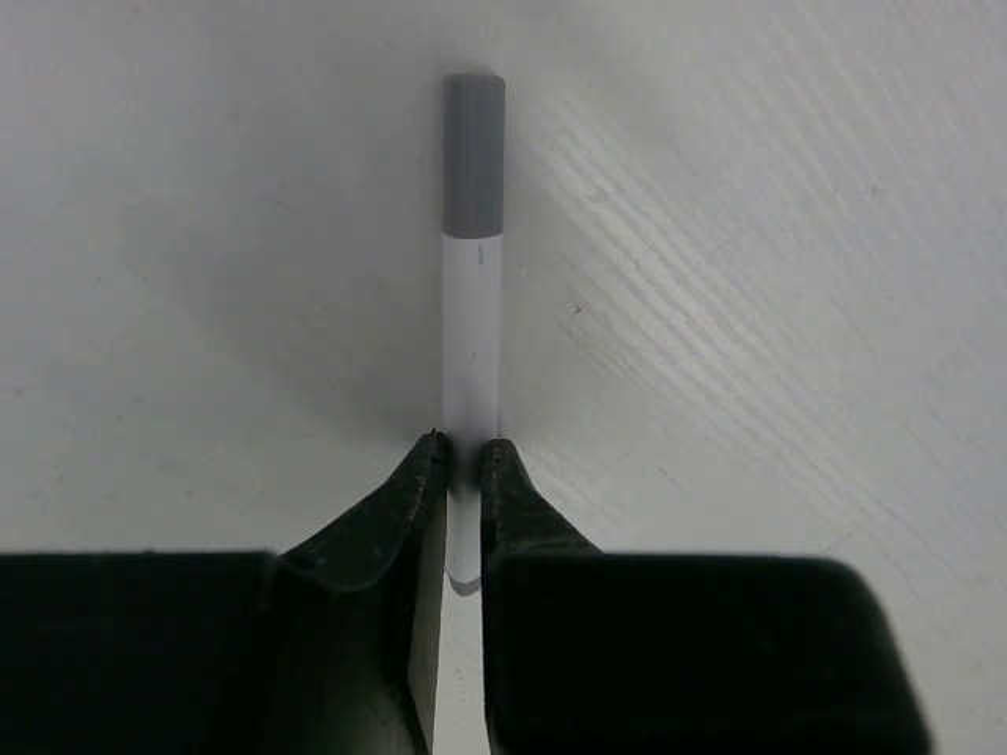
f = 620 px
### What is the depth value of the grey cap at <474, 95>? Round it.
12 cm

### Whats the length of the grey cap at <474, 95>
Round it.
3 cm

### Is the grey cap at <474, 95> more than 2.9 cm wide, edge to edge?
no

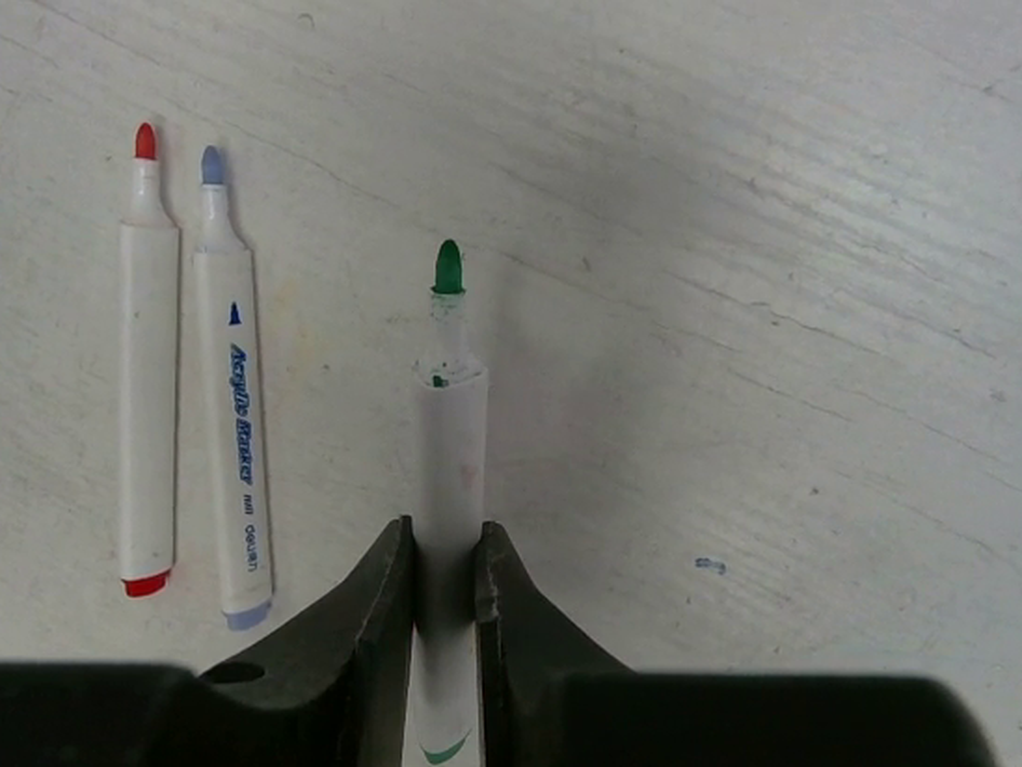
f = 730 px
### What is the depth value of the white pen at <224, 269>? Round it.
15 cm

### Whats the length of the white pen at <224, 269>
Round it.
11 cm

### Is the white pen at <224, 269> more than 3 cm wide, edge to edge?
no

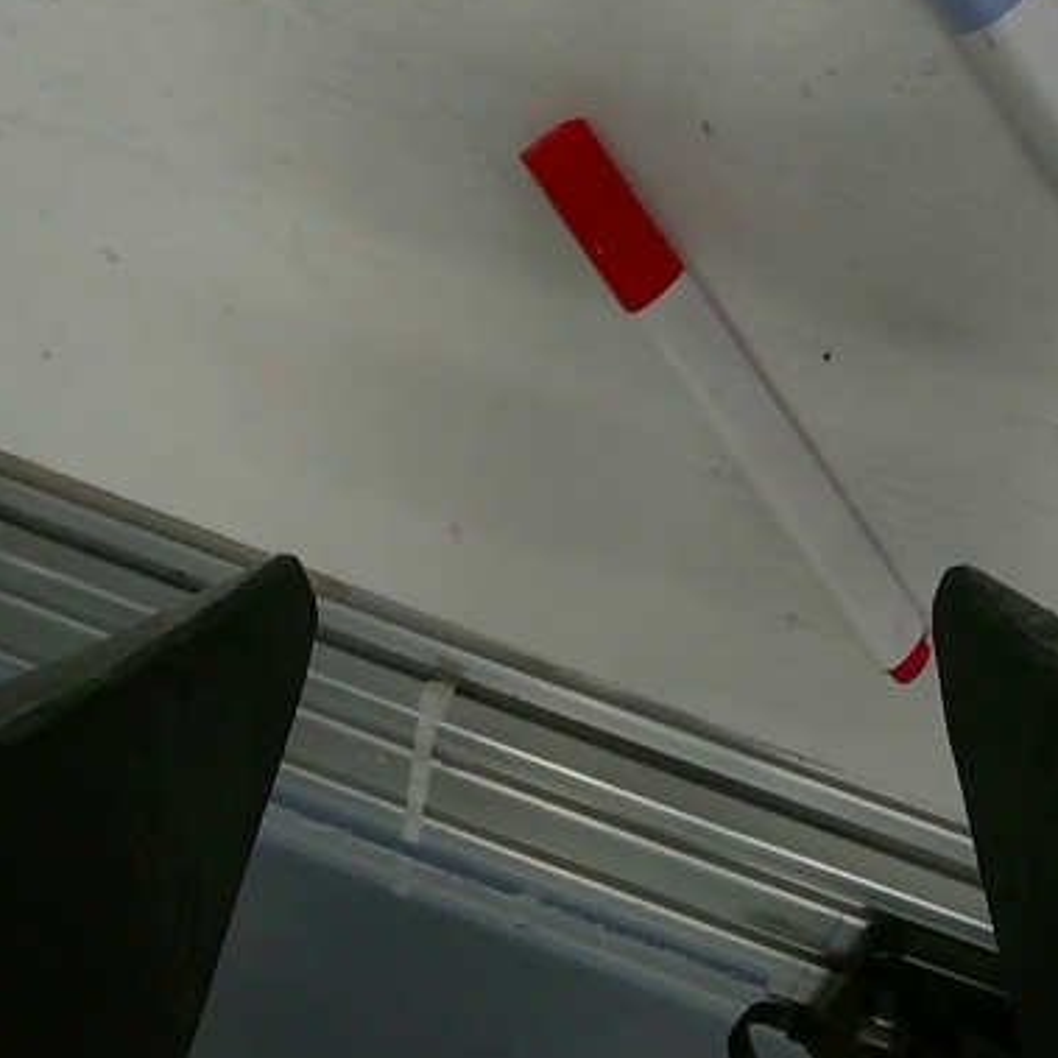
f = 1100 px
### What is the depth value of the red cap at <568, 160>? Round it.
17 cm

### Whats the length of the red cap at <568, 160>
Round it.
3 cm

